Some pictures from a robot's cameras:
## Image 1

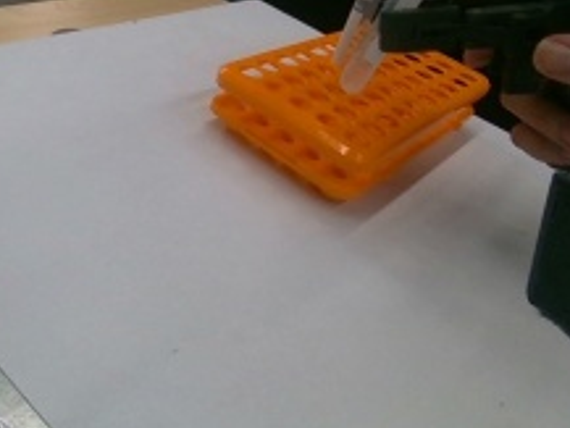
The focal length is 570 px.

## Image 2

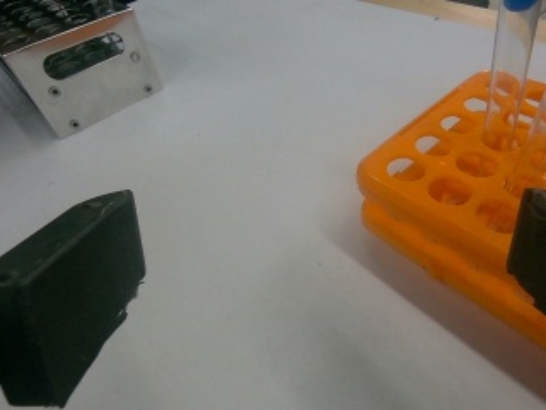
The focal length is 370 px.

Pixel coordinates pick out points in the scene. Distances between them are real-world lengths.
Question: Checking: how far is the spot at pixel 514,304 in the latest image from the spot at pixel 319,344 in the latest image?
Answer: about 3.3 inches

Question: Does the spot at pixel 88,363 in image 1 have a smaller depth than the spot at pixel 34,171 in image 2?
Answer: yes

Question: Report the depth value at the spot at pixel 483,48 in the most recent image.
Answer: about 12.9 inches

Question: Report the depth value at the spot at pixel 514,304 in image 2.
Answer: about 5.5 inches

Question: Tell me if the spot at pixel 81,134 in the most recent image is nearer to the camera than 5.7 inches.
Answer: no

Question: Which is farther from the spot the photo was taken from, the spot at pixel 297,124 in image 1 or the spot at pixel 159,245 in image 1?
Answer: the spot at pixel 297,124 in image 1

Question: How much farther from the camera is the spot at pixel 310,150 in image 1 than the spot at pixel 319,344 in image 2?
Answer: 8.7 inches

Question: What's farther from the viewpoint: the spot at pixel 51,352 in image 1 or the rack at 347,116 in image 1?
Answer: the rack at 347,116 in image 1

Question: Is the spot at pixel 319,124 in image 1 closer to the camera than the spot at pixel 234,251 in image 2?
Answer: no

